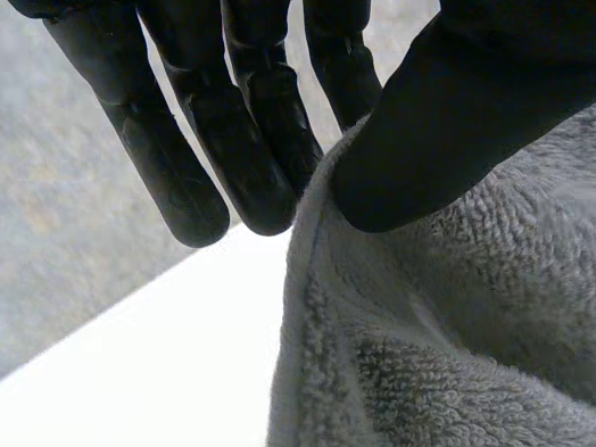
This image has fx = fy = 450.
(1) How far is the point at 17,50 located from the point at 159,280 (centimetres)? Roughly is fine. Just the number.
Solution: 32
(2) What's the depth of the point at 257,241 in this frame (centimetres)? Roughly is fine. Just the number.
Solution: 63
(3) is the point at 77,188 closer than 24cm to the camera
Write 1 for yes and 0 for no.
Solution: 0
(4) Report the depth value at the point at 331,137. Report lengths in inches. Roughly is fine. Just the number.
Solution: 29
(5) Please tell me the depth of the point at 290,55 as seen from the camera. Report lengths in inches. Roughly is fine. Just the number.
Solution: 27
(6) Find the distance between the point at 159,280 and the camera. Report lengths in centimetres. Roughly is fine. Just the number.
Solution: 64
